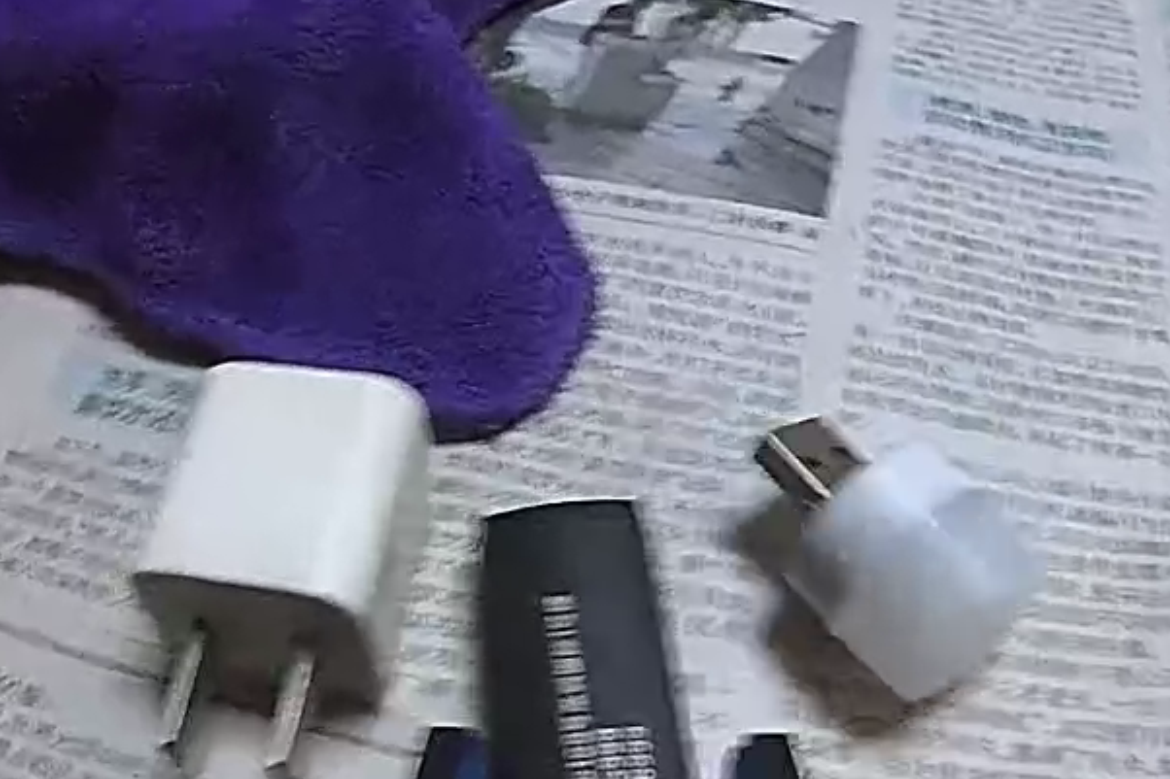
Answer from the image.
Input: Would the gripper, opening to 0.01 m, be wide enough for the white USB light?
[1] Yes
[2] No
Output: 2
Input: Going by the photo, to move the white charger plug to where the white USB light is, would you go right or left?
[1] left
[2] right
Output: 2
